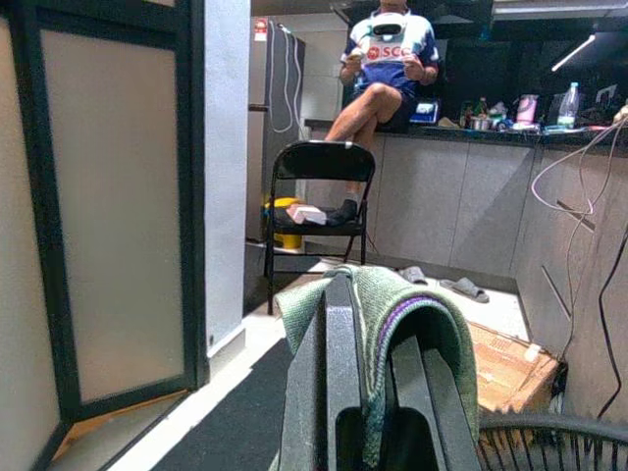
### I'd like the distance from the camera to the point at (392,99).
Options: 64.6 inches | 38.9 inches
64.6 inches

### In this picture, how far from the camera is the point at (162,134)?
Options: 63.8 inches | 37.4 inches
37.4 inches

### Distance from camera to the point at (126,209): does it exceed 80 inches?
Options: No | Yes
No

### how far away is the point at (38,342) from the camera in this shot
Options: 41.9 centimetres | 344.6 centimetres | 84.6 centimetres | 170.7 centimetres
84.6 centimetres

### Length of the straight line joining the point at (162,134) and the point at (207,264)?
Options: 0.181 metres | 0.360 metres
0.360 metres

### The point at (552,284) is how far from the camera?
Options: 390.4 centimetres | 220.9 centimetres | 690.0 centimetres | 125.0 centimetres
125.0 centimetres

